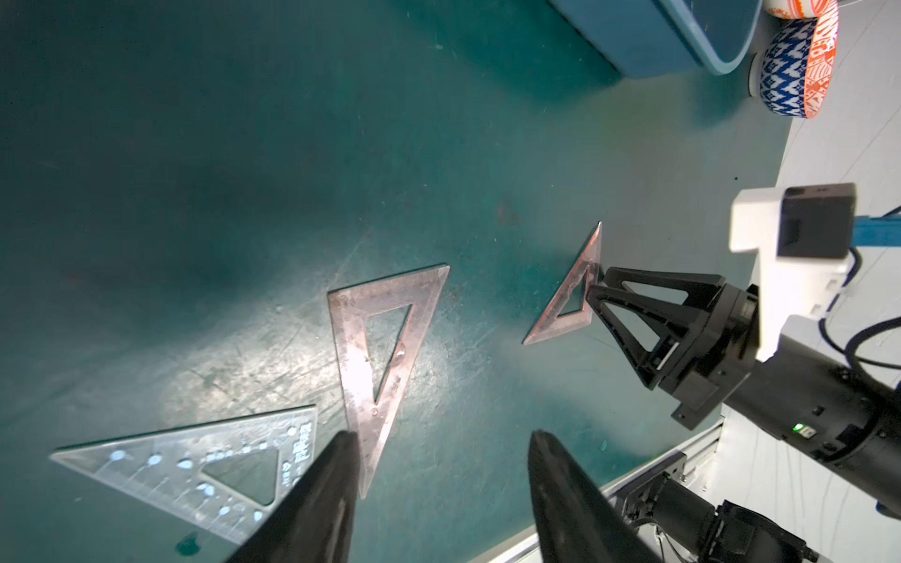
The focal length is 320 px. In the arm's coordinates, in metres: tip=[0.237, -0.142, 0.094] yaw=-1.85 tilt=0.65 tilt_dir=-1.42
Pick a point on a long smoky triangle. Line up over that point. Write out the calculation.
Long smoky triangle: pixel (354, 352)
Where the gripper would land: (354, 348)
Gap right in the picture ≈ 0.000 m
Gap up in the picture ≈ -0.001 m
Picture right, in the arm's axes = (cos(yaw), sin(yaw)) = (cos(-1.85), sin(-1.85)) = (-0.276, -0.961)
Picture up, in the arm's axes = (-sin(yaw), cos(yaw)) = (0.961, -0.276)
Move = gap right · picture right + gap up · picture up = 0.000 · (-0.276, -0.961) + (-0.001) · (0.961, -0.276) = (-0.001, 0.000) m
New position = tip + move = (0.237, -0.142) + (-0.001, 0.000) = (0.236, -0.142) m
Distance to move = √((-0.001)² + 0.000²) = 0.001 m
Lined up before the move (within 0.02 m)? 0.001 < 0.02, so yes
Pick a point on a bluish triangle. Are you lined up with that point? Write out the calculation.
Bluish triangle: pixel (146, 463)
Where the gripper would land: (354, 348)
Gap right in the picture ≈ -0.084 m
Gap up in the picture ≈ -0.024 m
Picture right, in the arm's axes = (cos(yaw), sin(yaw)) = (cos(-1.85), sin(-1.85)) = (-0.276, -0.961)
Picture up, in the arm's axes = (-sin(yaw), cos(yaw)) = (0.961, -0.276)
Move = gap right · picture right + gap up · picture up = -0.084 · (-0.276, -0.961) + (-0.024) · (0.961, -0.276) = (0.000, 0.087) m
New position = tip + move = (0.237, -0.142) + (0.000, 0.087) = (0.237, -0.055) m
Distance to move = √(0.000² + 0.087²) = 0.087 m
Lined up (within 0.02 m)? 0.087 ≥ 0.02, so no
